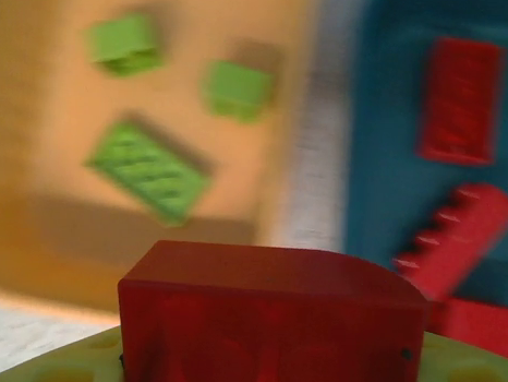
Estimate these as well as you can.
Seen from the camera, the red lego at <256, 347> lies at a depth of 6.0 centimetres.
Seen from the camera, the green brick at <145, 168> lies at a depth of 24.4 centimetres.
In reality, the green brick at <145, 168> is 3.2 centimetres wide.
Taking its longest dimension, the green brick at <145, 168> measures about 6.6 centimetres.
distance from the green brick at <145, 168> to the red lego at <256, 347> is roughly 19.8 centimetres
